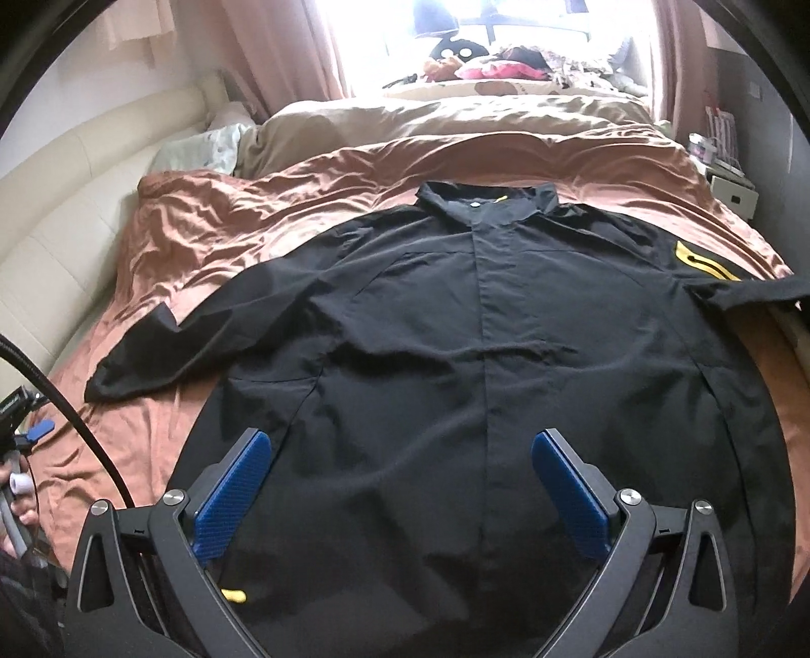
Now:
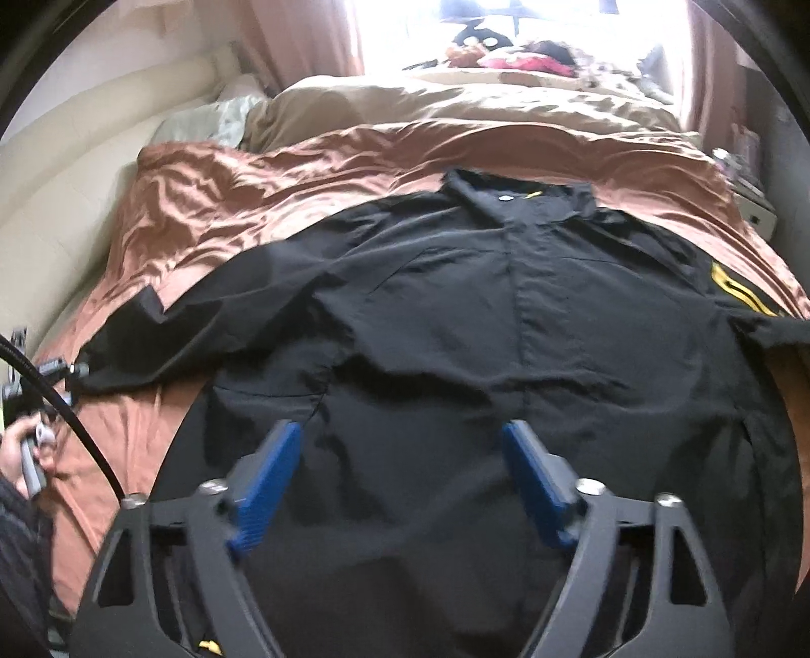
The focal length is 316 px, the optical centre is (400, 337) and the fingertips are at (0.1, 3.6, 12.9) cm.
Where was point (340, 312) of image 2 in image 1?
[332, 312]
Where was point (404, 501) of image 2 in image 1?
[384, 449]
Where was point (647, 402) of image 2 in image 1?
[597, 362]
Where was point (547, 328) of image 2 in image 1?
[505, 310]
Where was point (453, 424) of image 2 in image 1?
[424, 388]
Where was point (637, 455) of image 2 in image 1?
[587, 406]
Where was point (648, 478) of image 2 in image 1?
[598, 423]
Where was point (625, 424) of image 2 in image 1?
[575, 381]
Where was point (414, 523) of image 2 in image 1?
[393, 466]
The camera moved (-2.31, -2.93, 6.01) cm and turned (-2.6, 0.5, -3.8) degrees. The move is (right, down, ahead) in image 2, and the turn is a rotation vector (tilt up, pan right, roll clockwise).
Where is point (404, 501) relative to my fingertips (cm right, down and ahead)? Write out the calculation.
Same point in image 1: (384, 449)
Lens distortion: too large to triangulate
Depth ≈ 19.2 cm
Right of the camera ≈ 0.3 cm
Down from the camera ≈ 11.0 cm
Offset = (right, down, depth) - fingertips = (0.3, 11.0, 19.2) - (0.1, 3.6, 12.9) = (0.2, 7.4, 6.3) cm
Would closing now pinch that exact spot? no
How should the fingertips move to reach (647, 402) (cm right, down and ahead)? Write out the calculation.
Same point in image 1: (597, 362)
Lens distortion: too large to triangulate
Depth ≈ 19.4 cm
Right of the camera ≈ 20.1 cm
Down from the camera ≈ 5.3 cm
Offset = (right, down, depth) - fingertips = (20.1, 5.3, 19.4) - (0.1, 3.6, 12.9) = (20.0, 1.7, 6.5) cm
Would closing now pinch that exact spot? no
